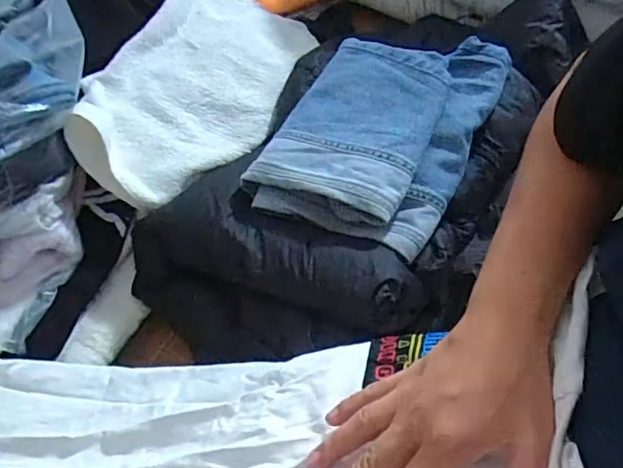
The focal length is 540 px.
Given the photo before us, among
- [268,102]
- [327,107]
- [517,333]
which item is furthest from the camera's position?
[268,102]

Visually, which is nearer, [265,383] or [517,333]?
[517,333]

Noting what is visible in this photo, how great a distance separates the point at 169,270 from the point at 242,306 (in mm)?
90

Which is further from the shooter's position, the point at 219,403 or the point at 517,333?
the point at 219,403

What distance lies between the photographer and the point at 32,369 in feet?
1.700

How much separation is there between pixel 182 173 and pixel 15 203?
146 millimetres

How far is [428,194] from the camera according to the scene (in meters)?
0.503

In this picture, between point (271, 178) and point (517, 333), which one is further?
point (271, 178)

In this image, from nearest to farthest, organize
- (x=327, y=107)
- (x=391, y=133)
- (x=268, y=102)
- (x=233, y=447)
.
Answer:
(x=233, y=447) < (x=391, y=133) < (x=327, y=107) < (x=268, y=102)

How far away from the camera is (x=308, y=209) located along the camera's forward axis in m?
0.536

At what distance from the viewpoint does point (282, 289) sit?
495mm

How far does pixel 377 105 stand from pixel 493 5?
0.899ft

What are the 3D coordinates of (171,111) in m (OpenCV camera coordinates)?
(-0.151, -0.136, 0.615)

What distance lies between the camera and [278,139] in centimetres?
55.5

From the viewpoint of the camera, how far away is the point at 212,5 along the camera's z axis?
69.1cm

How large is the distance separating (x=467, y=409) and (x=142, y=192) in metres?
0.393

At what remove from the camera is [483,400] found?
29.6 cm

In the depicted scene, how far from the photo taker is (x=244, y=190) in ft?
1.871

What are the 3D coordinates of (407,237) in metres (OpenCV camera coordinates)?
(0.089, 0.003, 0.487)

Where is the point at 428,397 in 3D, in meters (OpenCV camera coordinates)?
(0.069, 0.095, 0.315)

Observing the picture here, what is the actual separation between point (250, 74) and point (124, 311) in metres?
0.301

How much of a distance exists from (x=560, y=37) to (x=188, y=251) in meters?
0.462

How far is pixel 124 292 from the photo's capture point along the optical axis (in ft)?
1.916
